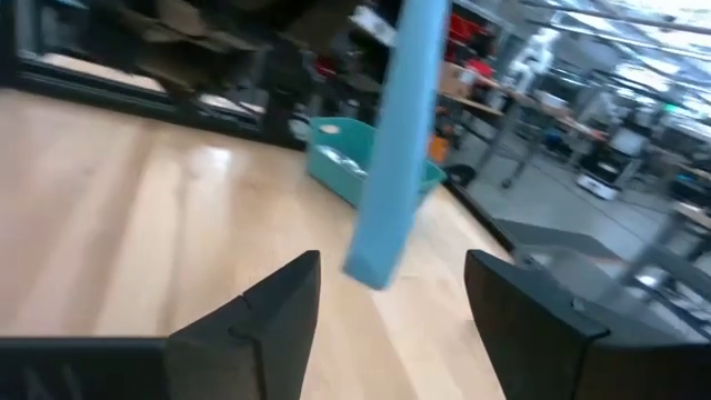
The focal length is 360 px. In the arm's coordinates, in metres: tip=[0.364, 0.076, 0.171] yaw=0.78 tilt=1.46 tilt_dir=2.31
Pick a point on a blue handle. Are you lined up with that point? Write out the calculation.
Blue handle: pixel (401, 132)
Going straight down, the gripper lands at: (392, 262)
Offset right in the picture ~ -0.010 m (measured parallel to the ground, though from here the point appears right of the landing spot)
Offset up in the picture ~ 0.007 m
Picture right, in the arm's axes = (cos(yaw), sin(yaw)) = (cos(0.78), sin(0.78)) = (0.711, 0.703)
Picture up, in the arm's axes = (-sin(yaw), cos(yaw)) = (-0.703, 0.711)
Move = offset right * picture right + offset up * picture up = -0.010 * (0.711, 0.703) + 0.007 * (-0.703, 0.711) = (-0.012, -0.002) m
Target = tip + move = (0.364, 0.076) + (-0.012, -0.002) = (0.352, 0.074) m
Distance to move = sqrt((-0.012)**2 + (-0.002)**2) = 0.012 m
Lined up (within 0.02 m)? 0.012 < 0.02, so yes
